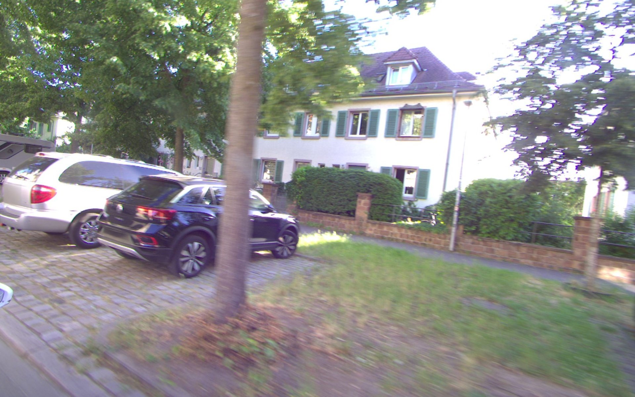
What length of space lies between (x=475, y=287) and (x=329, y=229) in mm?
7717

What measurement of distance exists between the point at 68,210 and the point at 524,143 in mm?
8271

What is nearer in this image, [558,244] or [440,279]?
[440,279]

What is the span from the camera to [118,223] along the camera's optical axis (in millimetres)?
4898

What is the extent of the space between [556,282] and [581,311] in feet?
9.84

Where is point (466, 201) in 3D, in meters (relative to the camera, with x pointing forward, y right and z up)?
(10.54, 4.77, 0.17)

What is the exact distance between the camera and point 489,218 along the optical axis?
10.4 m

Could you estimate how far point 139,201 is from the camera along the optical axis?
4.92 m

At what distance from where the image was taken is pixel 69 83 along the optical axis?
15.4m

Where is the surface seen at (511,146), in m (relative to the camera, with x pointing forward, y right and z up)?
(6.58, 3.88, 1.19)

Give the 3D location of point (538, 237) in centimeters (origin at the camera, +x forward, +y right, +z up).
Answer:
(1057, 710, -92)

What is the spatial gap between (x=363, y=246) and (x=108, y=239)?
19.1ft

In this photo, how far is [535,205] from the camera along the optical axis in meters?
9.96

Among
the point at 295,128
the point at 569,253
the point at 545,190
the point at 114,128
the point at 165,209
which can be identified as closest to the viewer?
the point at 295,128

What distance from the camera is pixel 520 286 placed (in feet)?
20.1

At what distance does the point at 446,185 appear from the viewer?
48.4ft

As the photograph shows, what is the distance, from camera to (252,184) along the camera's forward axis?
2.86 meters

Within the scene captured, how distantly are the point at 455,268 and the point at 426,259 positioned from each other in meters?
0.96

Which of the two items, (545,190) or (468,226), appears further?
(468,226)

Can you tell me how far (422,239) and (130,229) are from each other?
9157 millimetres

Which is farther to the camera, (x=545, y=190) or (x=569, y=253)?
(x=569, y=253)

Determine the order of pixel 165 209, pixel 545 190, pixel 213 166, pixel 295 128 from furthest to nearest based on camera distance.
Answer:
pixel 213 166 → pixel 545 190 → pixel 165 209 → pixel 295 128

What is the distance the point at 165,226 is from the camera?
473 cm
